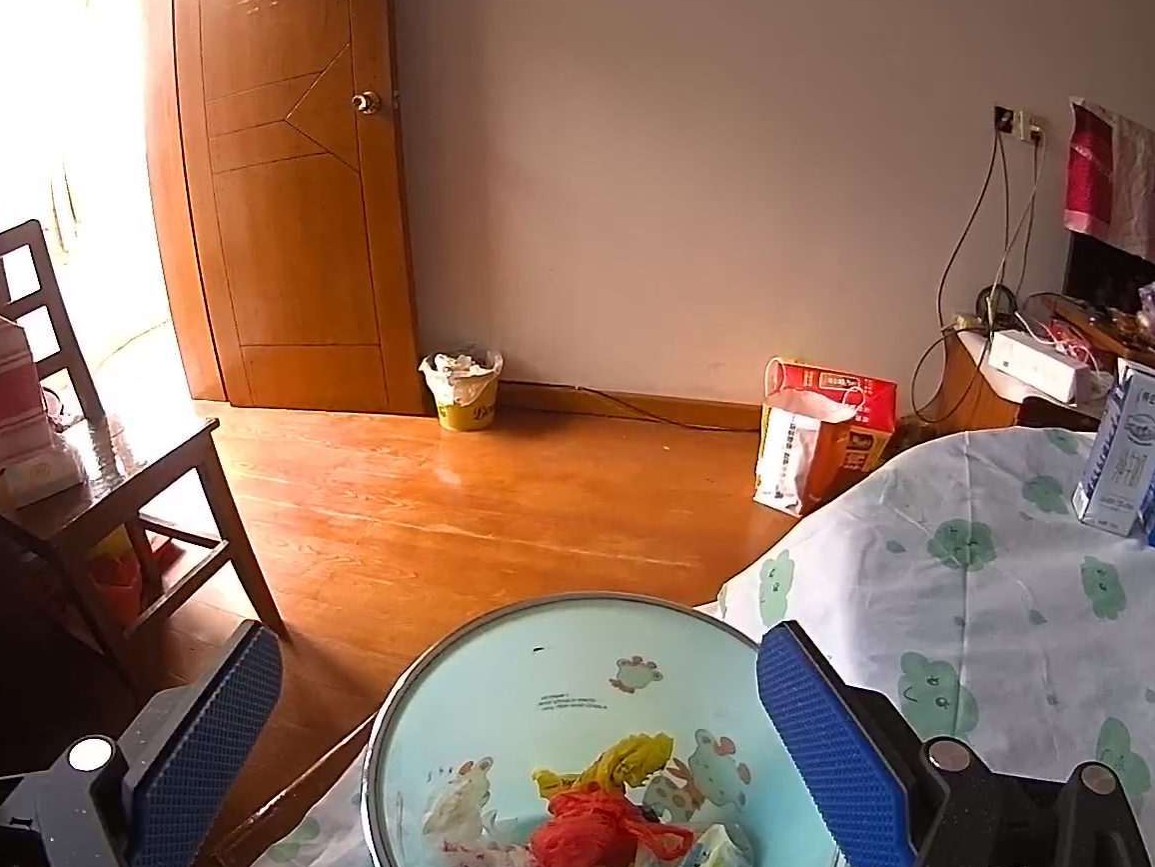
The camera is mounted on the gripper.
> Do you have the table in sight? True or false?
true
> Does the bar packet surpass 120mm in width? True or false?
I can't see the bar packet here.
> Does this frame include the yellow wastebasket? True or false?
true
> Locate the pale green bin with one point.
column 417, row 701
